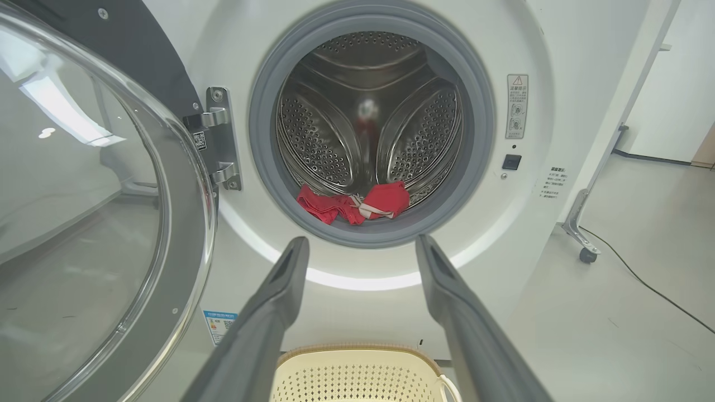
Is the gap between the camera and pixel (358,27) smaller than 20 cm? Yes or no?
no

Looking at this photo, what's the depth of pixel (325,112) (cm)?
Its depth is about 61.1 cm.

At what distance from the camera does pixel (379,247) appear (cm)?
Around 42.5 cm.

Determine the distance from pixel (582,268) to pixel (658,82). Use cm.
My estimate is 230.5 cm.

